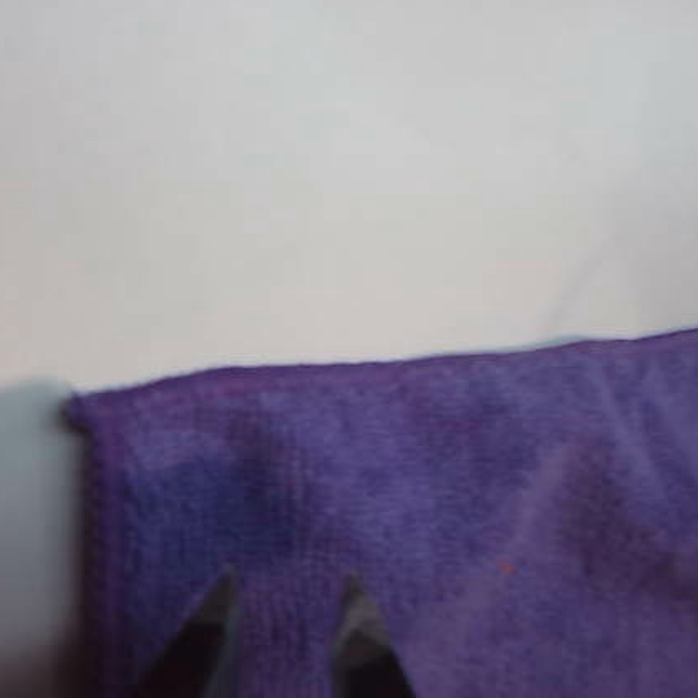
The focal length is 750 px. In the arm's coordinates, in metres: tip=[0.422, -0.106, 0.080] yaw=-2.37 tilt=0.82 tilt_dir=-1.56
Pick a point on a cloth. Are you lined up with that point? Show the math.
Cloth: at (605, 516)
Spot straight below the gripper: (178, 541)
Offset right in the image ≈ 0.112 m
Offset up in the image ≈ -0.008 m, ignoring height (the point only appears above the landing spot because of the viewpoint)
Image right, in the arm's axes = (cos(yaw), sin(yaw)) = (cos(-2.37), sin(-2.37)) = (-0.717, -0.697)
Image up, in the arm's axes = (-sin(yaw), cos(yaw)) = (0.697, -0.717)
Move = offset right · image right + offset up · image up = 0.112 · (-0.717, -0.697) + (-0.008) · (0.697, -0.717) = (-0.086, -0.072) m
Target = tip + move = (0.422, -0.106) + (-0.086, -0.072) = (0.336, -0.178) m
Distance to move = √((-0.086)² + (-0.072)²) = 0.112 m
Lined up (within 0.02 m)? 0.112 ≥ 0.02, so no
